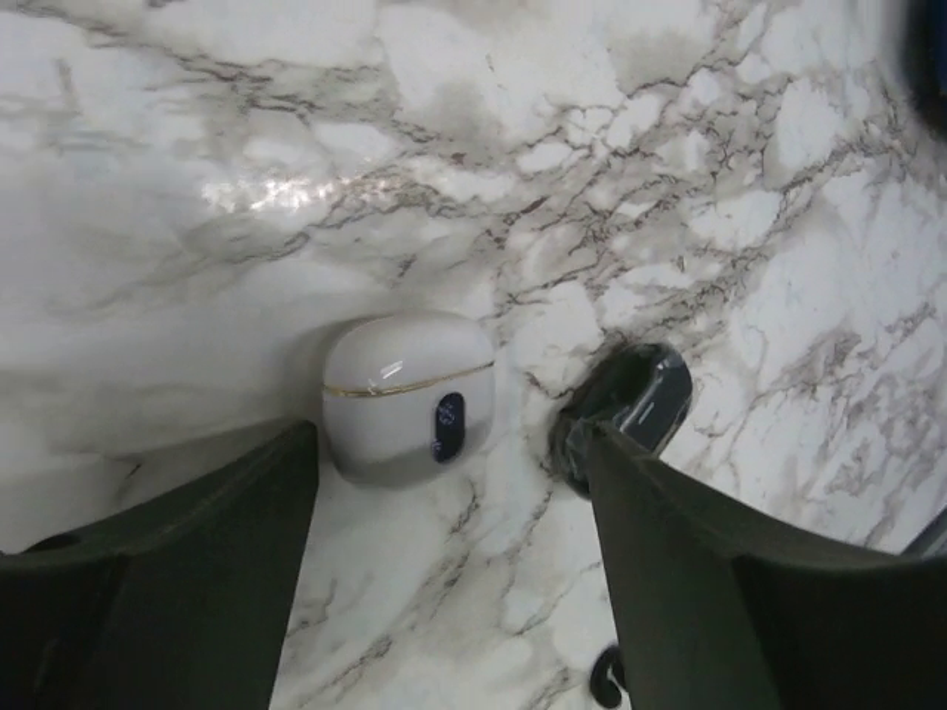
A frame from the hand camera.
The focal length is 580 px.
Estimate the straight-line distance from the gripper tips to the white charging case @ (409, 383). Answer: 19 mm
